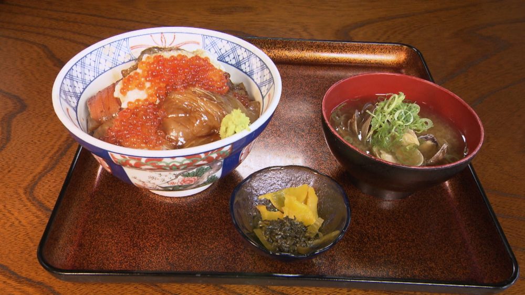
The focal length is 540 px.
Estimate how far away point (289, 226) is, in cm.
36.3
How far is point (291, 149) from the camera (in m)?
0.450
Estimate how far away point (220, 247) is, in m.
0.378
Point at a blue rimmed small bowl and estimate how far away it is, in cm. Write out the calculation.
Location: (278, 182)
Edges: (230, 202), (349, 207)
Apparent size = √((349 − 230)² + (207 − 202)²) = 119 px
Real size ≈ 8.5 cm
Distance = focal length × real size / apparent size = 540 × 8.5 / 119 = 38.6 cm
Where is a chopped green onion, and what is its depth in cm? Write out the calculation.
Location: (395, 121)
Edges: (367, 135), (419, 108)
Apparent size = √((419 − 367)² + (135 − 108)²) = 59 px
Real size ≈ 4.5 cm
Distance = focal length × real size / apparent size = 540 × 4.5 / 59 = 41.2 cm
